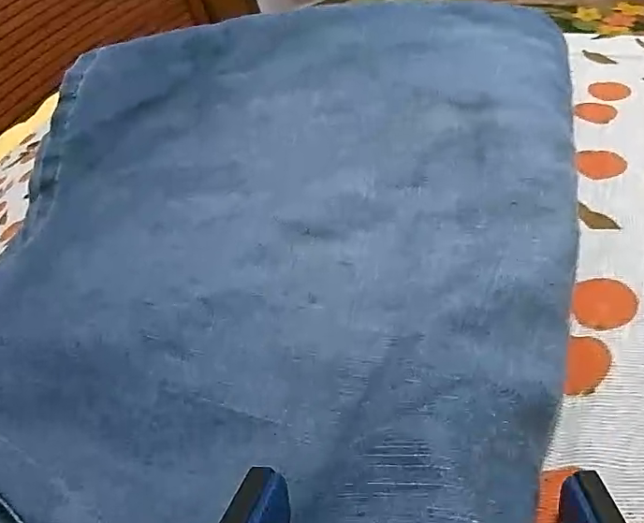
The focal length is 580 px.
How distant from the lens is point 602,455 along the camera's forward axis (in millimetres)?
113

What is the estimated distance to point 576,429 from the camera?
121mm

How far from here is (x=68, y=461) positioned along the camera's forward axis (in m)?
0.15

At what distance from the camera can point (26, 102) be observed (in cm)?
95.8

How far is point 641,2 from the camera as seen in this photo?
1.13 metres

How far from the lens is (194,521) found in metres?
0.13

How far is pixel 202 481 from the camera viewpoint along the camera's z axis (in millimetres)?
136

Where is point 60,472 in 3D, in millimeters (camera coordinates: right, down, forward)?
(-77, 56, 148)

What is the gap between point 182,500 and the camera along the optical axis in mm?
133

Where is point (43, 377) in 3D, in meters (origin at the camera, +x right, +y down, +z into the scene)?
(-0.095, 0.035, 0.179)

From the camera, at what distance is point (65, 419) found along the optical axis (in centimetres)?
16.4
